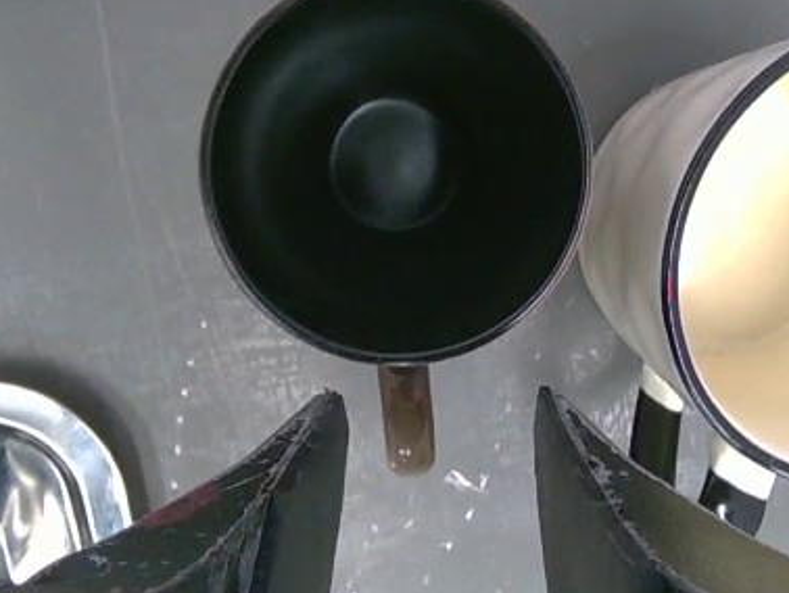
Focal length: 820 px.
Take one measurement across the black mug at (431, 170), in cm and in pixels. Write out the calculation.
Actual size ~ 6.6 cm
Edge pixels: (265, 311), (559, 63)
Size in pixels = sqrt((559 - 265)**2 + (311 - 63)**2) = 385 px
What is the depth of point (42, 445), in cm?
22.2
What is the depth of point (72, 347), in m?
0.224
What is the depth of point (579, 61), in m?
0.223
